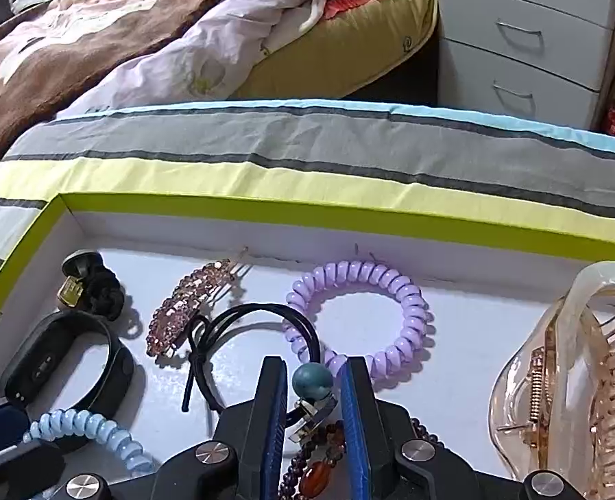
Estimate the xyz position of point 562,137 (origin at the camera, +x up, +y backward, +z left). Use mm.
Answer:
(69, -215, -153)

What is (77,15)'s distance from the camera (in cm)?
90.5

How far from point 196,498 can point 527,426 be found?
9.2cm

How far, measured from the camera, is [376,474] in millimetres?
71

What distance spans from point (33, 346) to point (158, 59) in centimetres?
47.5

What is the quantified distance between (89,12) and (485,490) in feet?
4.18

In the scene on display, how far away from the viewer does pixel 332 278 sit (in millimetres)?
164

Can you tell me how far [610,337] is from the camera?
0.10 meters

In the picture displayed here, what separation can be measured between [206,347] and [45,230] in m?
0.11

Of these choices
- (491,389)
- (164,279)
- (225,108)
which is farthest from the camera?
(225,108)

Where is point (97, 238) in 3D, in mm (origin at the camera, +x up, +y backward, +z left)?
(7, -209, 114)

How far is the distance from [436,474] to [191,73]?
56.5 cm

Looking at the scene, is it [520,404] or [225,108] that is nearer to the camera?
[520,404]

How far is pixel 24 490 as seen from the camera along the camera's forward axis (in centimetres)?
8.9

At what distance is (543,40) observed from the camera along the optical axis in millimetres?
666

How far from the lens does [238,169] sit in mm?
231

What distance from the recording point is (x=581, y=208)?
180mm

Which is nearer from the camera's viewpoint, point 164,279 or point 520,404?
point 520,404

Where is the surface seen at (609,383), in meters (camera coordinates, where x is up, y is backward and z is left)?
(-0.038, -0.095, -0.088)

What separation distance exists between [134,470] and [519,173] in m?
0.22

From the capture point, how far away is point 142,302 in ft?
0.58

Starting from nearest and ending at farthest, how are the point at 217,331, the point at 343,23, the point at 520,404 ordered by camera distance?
the point at 520,404 < the point at 217,331 < the point at 343,23

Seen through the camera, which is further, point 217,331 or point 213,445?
point 217,331
